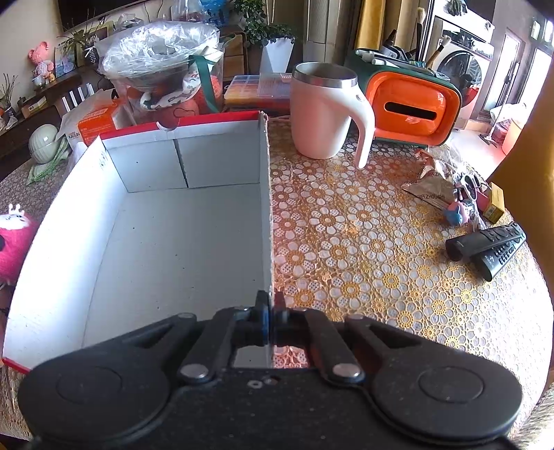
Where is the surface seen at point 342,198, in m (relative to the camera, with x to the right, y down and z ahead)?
(0.091, -0.050, 0.326)

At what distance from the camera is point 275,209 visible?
314 millimetres

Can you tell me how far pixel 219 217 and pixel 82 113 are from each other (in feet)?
1.241

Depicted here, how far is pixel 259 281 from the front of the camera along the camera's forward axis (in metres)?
0.252

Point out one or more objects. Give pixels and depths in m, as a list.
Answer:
- white mug [325, 111]: 0.293 m

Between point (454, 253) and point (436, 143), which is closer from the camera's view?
point (454, 253)

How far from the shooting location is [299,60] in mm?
1442

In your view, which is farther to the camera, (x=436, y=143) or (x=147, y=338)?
(x=436, y=143)

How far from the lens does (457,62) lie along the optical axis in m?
1.053

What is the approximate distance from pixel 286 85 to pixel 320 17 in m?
1.214

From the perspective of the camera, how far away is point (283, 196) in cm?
32.7

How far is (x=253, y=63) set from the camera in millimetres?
1340

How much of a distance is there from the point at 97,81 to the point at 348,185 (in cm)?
198.6

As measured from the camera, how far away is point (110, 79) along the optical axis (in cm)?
27.8

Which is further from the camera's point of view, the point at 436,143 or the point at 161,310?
the point at 436,143

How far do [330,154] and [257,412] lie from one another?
0.369 metres

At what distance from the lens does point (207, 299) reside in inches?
9.51

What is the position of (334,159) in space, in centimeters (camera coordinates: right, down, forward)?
(9.5, -11.9, 37.4)
